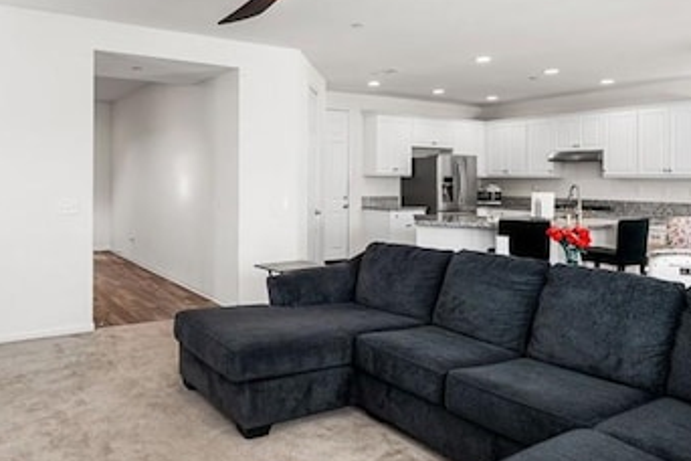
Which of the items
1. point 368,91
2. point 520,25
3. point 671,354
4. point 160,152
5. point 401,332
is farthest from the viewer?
point 368,91

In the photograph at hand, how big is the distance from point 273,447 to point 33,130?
323cm

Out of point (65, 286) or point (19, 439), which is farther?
point (65, 286)

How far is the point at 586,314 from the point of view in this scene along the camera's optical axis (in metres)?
2.88

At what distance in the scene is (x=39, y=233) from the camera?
4.37 m

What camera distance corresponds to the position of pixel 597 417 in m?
2.35

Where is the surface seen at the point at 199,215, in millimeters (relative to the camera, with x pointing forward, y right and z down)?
(6236, -1707, -183)

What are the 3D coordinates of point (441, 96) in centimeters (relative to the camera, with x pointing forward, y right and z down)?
(930, 149, -223)

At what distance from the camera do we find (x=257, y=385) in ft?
9.69

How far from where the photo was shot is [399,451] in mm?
2938

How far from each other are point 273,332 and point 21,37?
324 centimetres

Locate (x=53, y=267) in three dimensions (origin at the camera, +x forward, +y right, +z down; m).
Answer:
(4.47, -2.50, 0.32)

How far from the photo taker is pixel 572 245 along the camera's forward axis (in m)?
3.45

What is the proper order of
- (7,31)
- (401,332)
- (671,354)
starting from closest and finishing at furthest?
(671,354) < (401,332) < (7,31)

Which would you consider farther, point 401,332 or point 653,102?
point 653,102

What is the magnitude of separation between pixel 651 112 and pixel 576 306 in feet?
19.6

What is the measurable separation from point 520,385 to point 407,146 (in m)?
6.60

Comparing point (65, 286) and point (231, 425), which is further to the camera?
point (65, 286)

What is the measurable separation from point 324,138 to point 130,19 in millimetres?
4133

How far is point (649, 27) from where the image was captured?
17.2 ft

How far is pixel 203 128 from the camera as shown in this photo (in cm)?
606

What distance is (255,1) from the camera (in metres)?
3.07

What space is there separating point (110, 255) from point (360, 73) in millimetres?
4928
